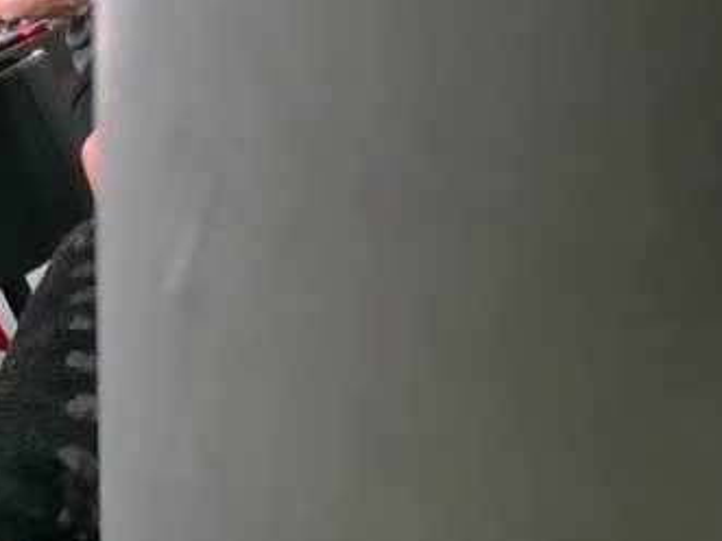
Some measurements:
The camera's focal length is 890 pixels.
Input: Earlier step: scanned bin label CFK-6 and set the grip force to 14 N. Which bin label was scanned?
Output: CFK-6
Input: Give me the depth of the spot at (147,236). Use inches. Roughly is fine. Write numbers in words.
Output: two inches
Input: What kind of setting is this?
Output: A cluttered indoor space, it seems.
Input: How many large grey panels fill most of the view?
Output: There is one large grey panel.
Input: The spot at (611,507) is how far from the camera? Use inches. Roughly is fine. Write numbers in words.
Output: two inches
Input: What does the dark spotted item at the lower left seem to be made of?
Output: It seems to be made of a soft, fuzzy fabric.
